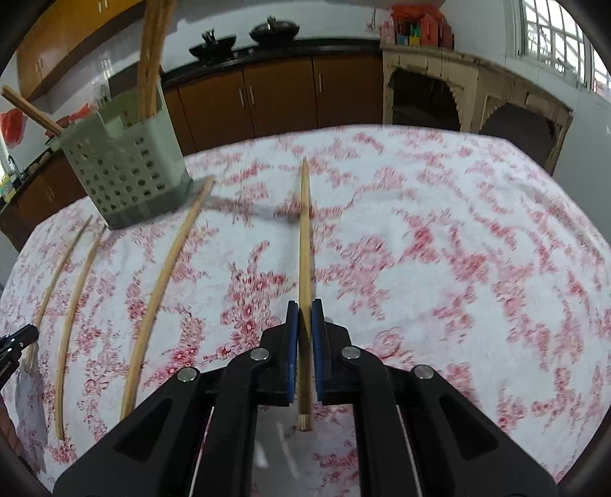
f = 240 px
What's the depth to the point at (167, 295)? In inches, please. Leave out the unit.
6.2
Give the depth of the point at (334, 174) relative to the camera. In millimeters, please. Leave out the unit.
246
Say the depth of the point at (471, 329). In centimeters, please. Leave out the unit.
11.9
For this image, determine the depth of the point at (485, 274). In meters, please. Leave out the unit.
0.144
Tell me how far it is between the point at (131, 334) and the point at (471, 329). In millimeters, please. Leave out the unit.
241
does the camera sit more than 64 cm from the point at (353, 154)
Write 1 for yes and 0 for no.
0
